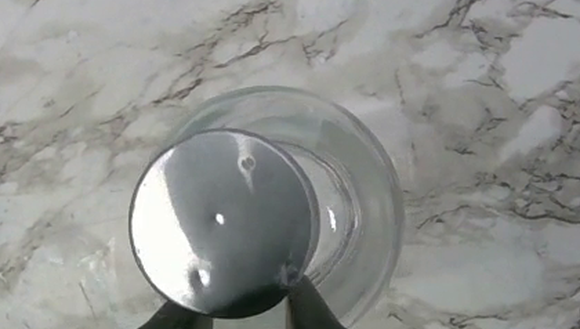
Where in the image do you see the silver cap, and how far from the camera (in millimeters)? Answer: (225,224), 116 mm
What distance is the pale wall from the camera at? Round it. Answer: There isn't a pale wall in this view.
